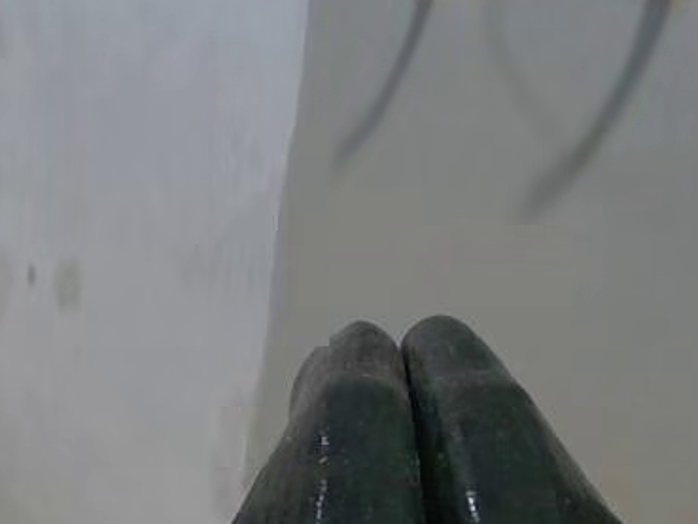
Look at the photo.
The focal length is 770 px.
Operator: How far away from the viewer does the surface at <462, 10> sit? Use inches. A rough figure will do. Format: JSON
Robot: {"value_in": 7}
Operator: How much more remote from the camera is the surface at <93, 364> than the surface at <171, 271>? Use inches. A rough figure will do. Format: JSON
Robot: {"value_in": 2}
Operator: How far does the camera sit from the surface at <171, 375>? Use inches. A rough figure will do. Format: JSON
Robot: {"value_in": 11}
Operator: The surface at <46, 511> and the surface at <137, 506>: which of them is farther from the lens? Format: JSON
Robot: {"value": "surface at <46, 511>"}
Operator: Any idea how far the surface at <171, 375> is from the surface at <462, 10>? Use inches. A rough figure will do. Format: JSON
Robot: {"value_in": 7}
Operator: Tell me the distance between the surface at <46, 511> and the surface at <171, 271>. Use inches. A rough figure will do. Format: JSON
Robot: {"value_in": 7}
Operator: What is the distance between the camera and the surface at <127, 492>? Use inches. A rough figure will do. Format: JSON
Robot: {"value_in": 12}
